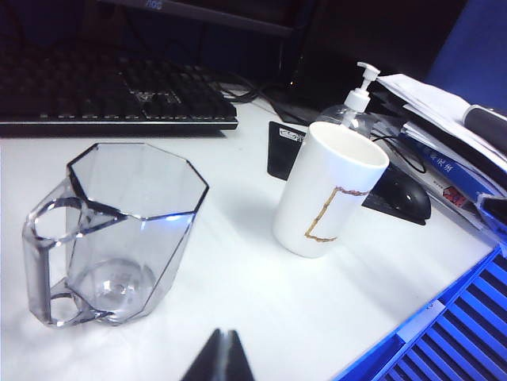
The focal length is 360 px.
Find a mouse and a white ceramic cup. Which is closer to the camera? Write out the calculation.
Mouse: at (404, 194), depth ≈ 53.7 cm
White ceramic cup: at (338, 166), depth ≈ 31.1 cm
Comparison: 31.1 < 53.7
Closer to the camera: white ceramic cup
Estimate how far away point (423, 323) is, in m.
0.883
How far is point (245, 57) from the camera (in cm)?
74.0
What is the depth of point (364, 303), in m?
0.350
